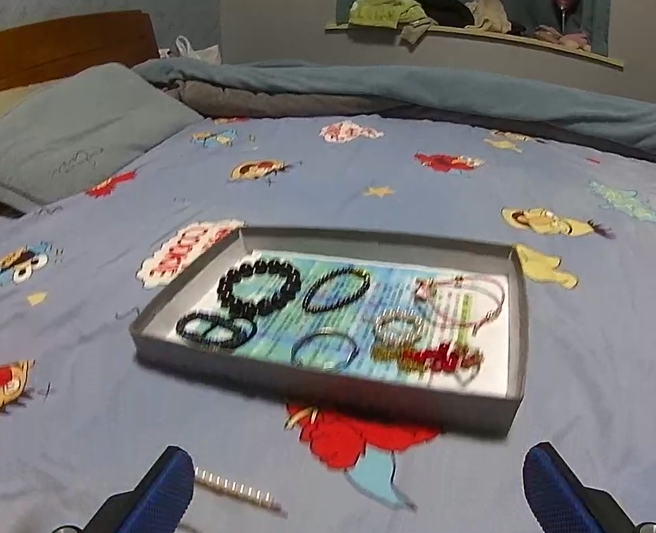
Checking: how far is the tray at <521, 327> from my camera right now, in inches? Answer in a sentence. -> From the viewpoint of this photo, the tray at <521, 327> is 10.7 inches away.
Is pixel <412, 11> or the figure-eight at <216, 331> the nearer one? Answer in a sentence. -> Between pixel <412, 11> and the figure-eight at <216, 331>, the one closer to the camera is the figure-eight at <216, 331>.
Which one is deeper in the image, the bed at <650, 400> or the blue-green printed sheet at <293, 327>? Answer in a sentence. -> Out of the blue-green printed sheet at <293, 327> and the bed at <650, 400>, the one further from the camera is the blue-green printed sheet.
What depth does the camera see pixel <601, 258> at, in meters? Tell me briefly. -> Pixel <601, 258> sits 0.407 meters from the camera.
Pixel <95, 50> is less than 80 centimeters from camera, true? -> nope
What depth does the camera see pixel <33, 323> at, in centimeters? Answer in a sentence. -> Relative to the camera, pixel <33, 323> sits at a depth of 37.2 centimeters.
